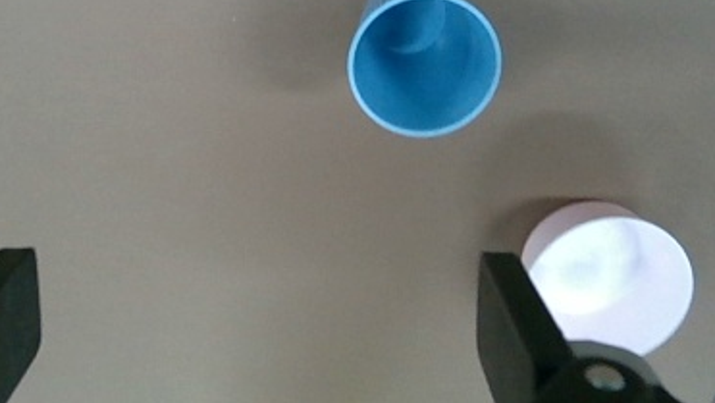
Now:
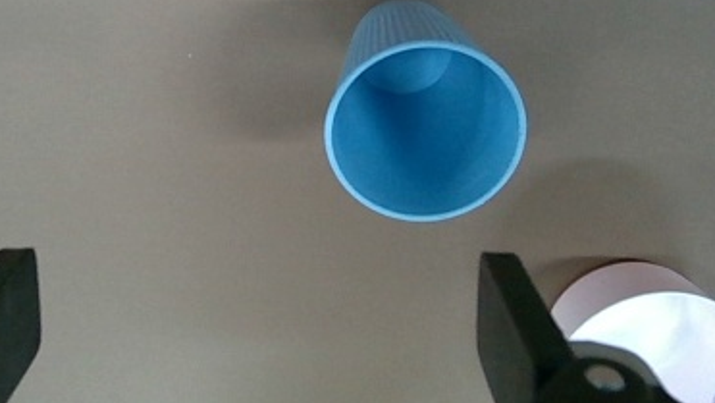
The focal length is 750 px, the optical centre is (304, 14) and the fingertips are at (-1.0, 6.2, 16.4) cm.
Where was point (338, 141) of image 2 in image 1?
[356, 70]
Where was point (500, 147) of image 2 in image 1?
[482, 80]
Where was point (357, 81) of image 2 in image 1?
[372, 27]
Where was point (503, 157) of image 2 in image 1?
[484, 85]
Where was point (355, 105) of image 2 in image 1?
[368, 51]
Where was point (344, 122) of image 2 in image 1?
[360, 59]
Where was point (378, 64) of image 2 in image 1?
[390, 12]
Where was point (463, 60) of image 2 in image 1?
[457, 13]
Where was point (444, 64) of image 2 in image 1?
[441, 24]
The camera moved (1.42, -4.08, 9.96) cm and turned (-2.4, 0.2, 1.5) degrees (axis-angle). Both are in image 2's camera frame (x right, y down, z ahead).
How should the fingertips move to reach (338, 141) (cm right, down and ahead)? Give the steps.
Match in image 1: (356, 70)
Lens distortion: small
Corrected for the turn = (356, 70) rotated by (2.4, -0.2, -1.5) degrees = (354, 37)
Parallax in y = 37 - 141 = -104 px
Pixels from centre = 37 - 14 = 23 px
Depth = (focal length * move down - pixels from centre * move ahead) / parallax = (750 * (-4.08) - 23 * 9.96) / (-104) = (-3060 - 229.08) / (-104) = -3289.08 / (-104) = 31.6 cm
Right of the camera = (x - centre x) * depth / focal length = (338 - 304) * 31.6 / 750 = 1.4 cm
Down from the camera = (y - centre y) * depth / focal length = (141 - 14) * 31.6 / 750 = 5.4 cm
Offset = (right, down, depth) - fingertips = (1.4, 5.4, 31.6) - (-1.0, 6.2, 16.4) = (2.4, -0.8, 15.2) cm
Between the fingers? no
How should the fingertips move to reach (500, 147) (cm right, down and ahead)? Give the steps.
Match in image 1: (482, 80)
Lens distortion: small
Corrected for the turn = (482, 80) rotated by (2.4, -0.2, -1.5) degrees = (480, 44)
Parallax in y = 44 - 147 = -103 px
Pixels from centre = 44 - 14 = 30 px
Depth = (focal length * move down - pixels from centre * move ahead) / parallax = (750 * (-4.08) - 30 * 9.96) / (-103) = (-3060 - 298.8) / (-103) = -3358.8 / (-103) = 32.6 cm
Right of the camera = (x - centre x) * depth / focal length = (500 - 304) * 32.6 / 750 = 8.5 cm
Down from the camera = (y - centre y) * depth / focal length = (147 - 14) * 32.6 / 750 = 5.8 cm
Offset = (right, down, depth) - fingertips = (8.5, 5.8, 32.6) - (-1.0, 6.2, 16.4) = (9.5, -0.4, 16.2) cm
Between the fingers? no
